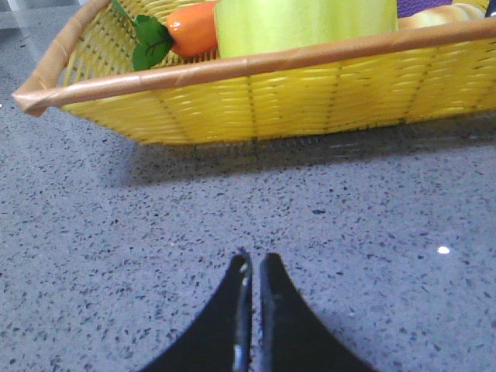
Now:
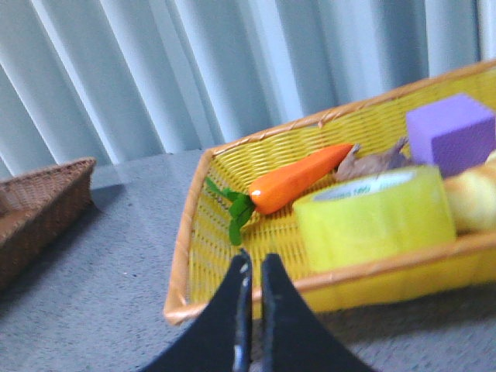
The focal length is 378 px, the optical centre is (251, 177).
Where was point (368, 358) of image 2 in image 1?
[278, 183]
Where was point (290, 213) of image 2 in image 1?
[215, 59]
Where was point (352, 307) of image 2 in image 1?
[268, 134]
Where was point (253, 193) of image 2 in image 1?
[171, 25]
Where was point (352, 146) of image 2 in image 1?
out of view
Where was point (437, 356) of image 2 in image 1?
[355, 183]
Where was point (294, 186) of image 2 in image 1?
hidden
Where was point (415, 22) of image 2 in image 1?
out of view
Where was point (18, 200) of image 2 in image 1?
out of view
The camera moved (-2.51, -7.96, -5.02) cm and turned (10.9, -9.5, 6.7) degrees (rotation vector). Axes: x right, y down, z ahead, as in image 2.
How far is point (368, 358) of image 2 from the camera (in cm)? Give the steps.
Same point in image 1: (278, 183)
Lens distortion: small
Corrected for the turn = (278, 183) rotated by (-10.9, 9.5, -6.7) degrees = (349, 250)
Shift in y = 250 - 358 = -108 px
Pixels from centre = 250 - 177 = 73 px
Depth = (focal length × move down - pixels from centre × move ahead) / shift = (378 × (-7.96) - 73 × (-5.02)) / (-108) = (-3008.88 - (-366.46)) / (-108) = -2642.42 / (-108) = 24.5 cm
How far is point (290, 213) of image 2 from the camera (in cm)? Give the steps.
Same point in image 1: (215, 59)
Lens distortion: small
Corrected for the turn = (215, 59) rotated by (-10.9, 9.5, -6.7) degrees = (269, 136)
Shift in y = 136 - 213 = -77 px
Pixels from centre = 136 - 177 = -41 px
Depth = (focal length × move down - pixels from centre × move ahead) / shift = (378 × (-7.96) - (-41) × (-5.02)) / (-77) = (-3008.88 - 205.82) / (-77) = -3214.7 / (-77) = 41.7 cm
